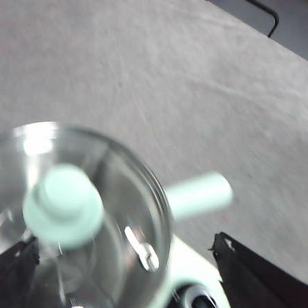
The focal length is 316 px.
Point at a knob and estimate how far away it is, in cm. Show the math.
Location: (63, 205)
Endpoints: (37, 182), (93, 236)
Span in the image = √((93 - 37)² + (236 - 182)²) = 78 px
Real span ≈ 4.9 cm
Depth = focal length · real span / span in the image = 316 · 4.9 / 78 = 19.9 cm
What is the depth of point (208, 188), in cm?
29.1
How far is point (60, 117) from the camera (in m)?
0.45
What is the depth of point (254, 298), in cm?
9.0
